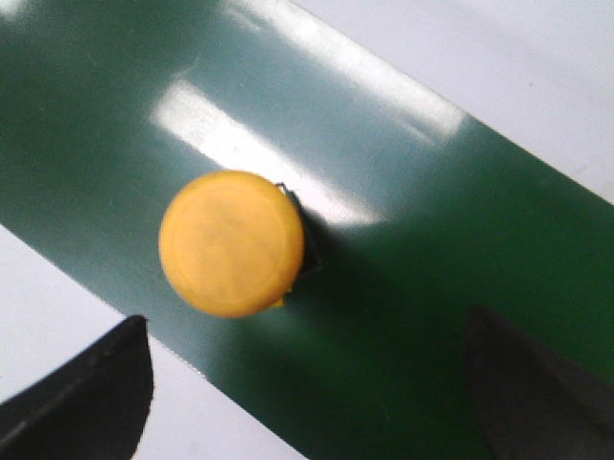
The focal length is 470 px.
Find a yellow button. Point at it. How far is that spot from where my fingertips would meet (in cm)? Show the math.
Where the fingertips would meet: at (315, 348), depth ≈ 11.7 cm
Yellow button: at (231, 229), depth ≈ 11.3 cm
Ahead = object depth - fingertip depth = 11.3 - 11.7 = -0.4 cm
Right of the fingertips ≈ -2.0 cm
Down from the fingertips ≈ -2.9 cm
Total distance = sqrt(ahead^2 + right^2 + down^2) = sqrt((-0.4)^2 + (-2.0)^2 + (-2.9)^2) = 3.5 cm
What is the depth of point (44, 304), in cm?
27.7
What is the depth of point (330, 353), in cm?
18.9
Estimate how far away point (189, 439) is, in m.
0.265
